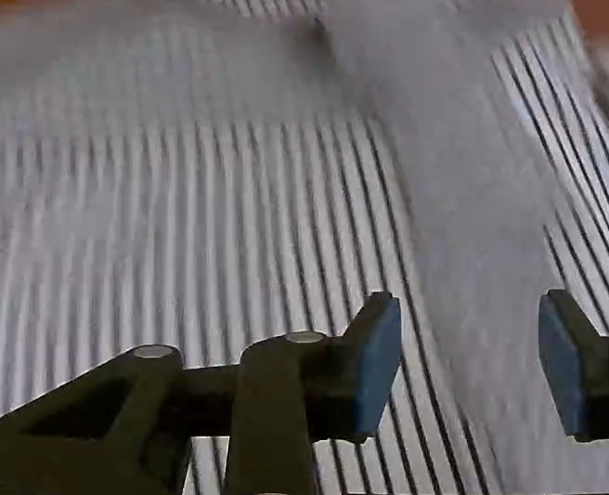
<question>I'd like to know which is nearer the camera: the point at (x=71, y=334) or the point at (x=570, y=237).</question>
<answer>the point at (x=71, y=334)</answer>
<question>depth of the point at (x=121, y=444)
Give it in metres.</question>
<answer>about 0.078 metres</answer>
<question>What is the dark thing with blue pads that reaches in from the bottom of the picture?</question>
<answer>a robot gripper</answer>
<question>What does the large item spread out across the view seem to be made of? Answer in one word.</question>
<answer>fabric</answer>
<question>Give me the depth of the black-and-white striped shirt near (x=93, y=217). Give it in metres.</question>
<answer>about 0.213 metres</answer>
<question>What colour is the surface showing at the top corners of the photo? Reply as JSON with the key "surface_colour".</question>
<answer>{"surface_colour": "reddish-brown"}</answer>
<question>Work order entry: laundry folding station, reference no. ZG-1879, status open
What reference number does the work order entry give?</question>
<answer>ZG-1879</answer>
